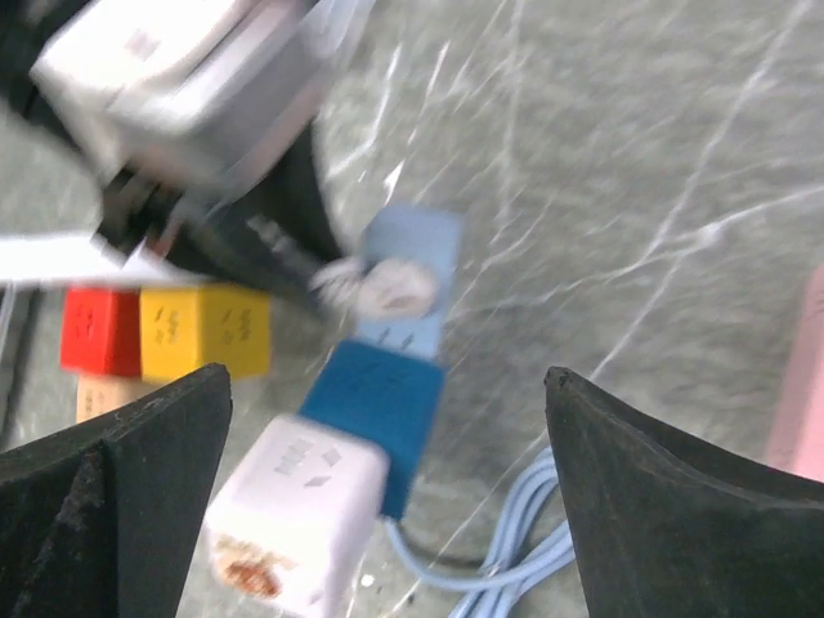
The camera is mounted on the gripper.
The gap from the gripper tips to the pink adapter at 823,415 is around 28 cm.
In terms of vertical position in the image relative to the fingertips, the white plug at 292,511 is further down.
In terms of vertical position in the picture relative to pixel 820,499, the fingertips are further up.
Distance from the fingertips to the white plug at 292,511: 10 cm.
